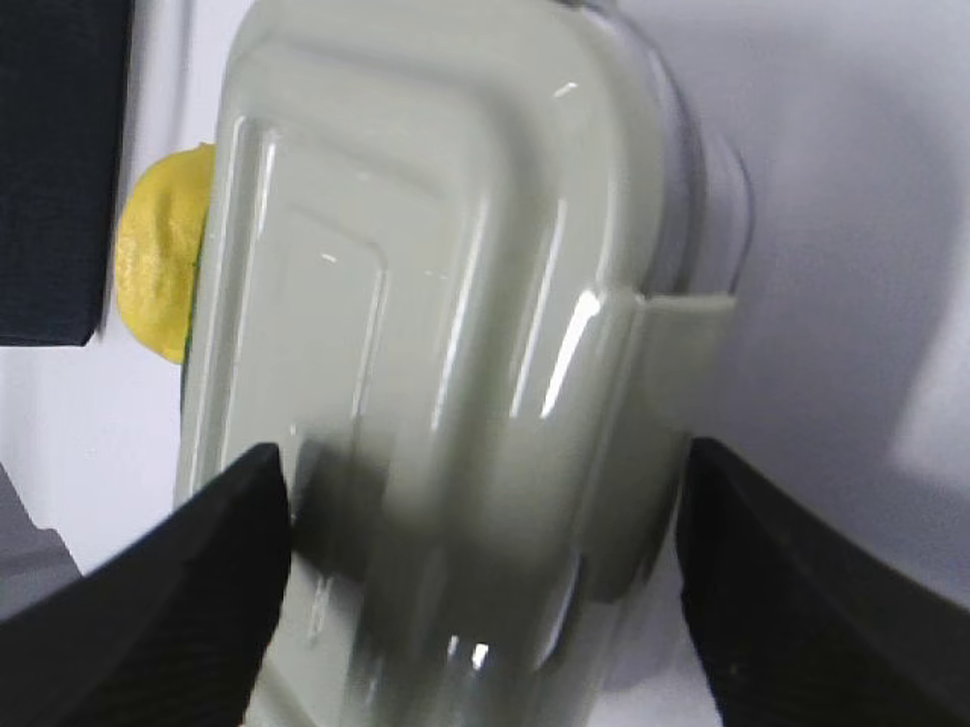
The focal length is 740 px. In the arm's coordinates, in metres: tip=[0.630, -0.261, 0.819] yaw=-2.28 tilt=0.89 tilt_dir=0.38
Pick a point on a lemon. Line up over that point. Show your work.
Lemon: at (152, 265)
Spot straight below the gripper: (481, 492)
Offset right in the image ≈ -0.122 m
Offset up in the image ≈ 0.040 m
Image right, in the arm's axes = (cos(yaw), sin(yaw)) = (cos(-2.28), sin(-2.28)) = (-0.651, -0.759)
Image up, in the arm's axes = (-sin(yaw), cos(yaw)) = (0.759, -0.651)
Move = offset right * image right + offset up * image up = -0.122 * (-0.651, -0.759) + 0.040 * (0.759, -0.651) = (0.110, 0.067) m
Target = tip + move = (0.630, -0.261) + (0.110, 0.067) = (0.740, -0.194) m
Length of the move = sqrt(0.110^2 + 0.067^2) = 0.129 m
Lined up before the move (within 0.02 m)? 0.129 >= 0.02, so no
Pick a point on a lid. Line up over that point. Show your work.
Lid: at (440, 303)
Spot straight below the gripper: (481, 492)
Offset right in the image ≈ 0.021 m (measured in the arm's xy plane; from this camera angle, the point appears left of the landing spot)
Offset up in the image ≈ 0.031 m
Image right, in the arm's axes = (cos(yaw), sin(yaw)) = (cos(-2.28), sin(-2.28)) = (-0.651, -0.759)
Image up, in the arm's axes = (-sin(yaw), cos(yaw)) = (0.759, -0.651)
Move = offset right * image right + offset up * image up = 0.021 * (-0.651, -0.759) + 0.031 * (0.759, -0.651) = (0.010, -0.036) m
Target = tip + move = (0.630, -0.261) + (0.010, -0.036) = (0.640, -0.297) m
Length of the move = sqrt(0.010^2 + (-0.036)^2) = 0.037 m
Lined up before the move (within 0.02 m)? 0.037 >= 0.02, so no
